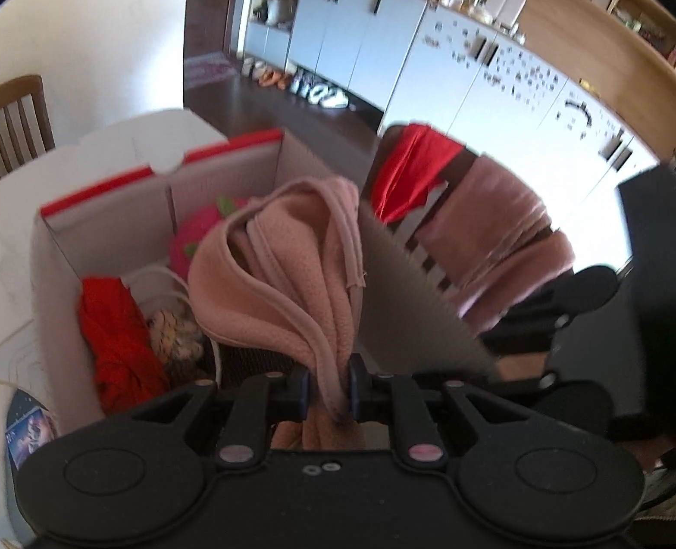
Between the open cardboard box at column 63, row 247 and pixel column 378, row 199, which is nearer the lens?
The open cardboard box at column 63, row 247
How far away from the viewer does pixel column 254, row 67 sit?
1.956 m
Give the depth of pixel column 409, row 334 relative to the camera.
0.201 m
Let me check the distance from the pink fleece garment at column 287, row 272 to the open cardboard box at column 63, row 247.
0.177 m
